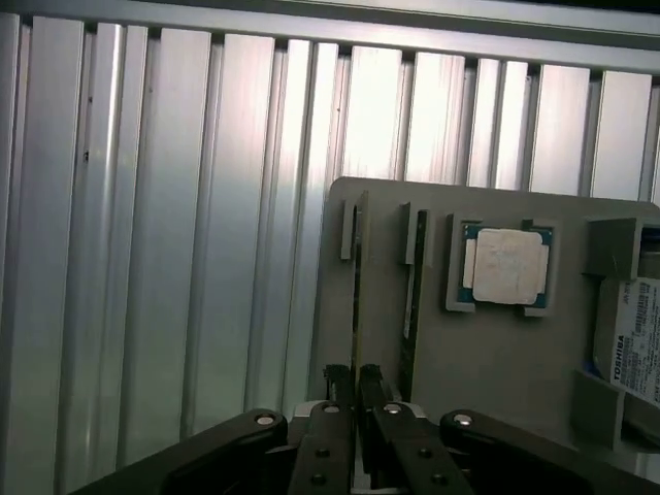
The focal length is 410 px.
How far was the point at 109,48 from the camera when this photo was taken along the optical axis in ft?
0.832

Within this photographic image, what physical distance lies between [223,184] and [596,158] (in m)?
0.238

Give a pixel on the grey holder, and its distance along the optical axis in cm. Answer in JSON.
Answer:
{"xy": [494, 361], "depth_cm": 25.1}

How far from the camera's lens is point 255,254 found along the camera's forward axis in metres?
0.255

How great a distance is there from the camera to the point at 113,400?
0.255m

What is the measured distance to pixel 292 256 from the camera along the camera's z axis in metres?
0.256

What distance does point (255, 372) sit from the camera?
25.6 cm

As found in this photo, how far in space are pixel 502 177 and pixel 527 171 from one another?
17mm

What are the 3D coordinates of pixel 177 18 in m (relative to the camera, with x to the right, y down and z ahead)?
(-0.095, -0.147, 0.252)

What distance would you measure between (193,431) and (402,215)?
0.189 m

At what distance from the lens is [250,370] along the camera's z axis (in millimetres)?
256

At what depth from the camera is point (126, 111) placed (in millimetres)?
254

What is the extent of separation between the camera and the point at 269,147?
25.6cm

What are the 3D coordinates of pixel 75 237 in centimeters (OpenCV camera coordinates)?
(-16.0, -0.9, 25.5)

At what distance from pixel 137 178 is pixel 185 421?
15.6cm

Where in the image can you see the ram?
(357, 299)
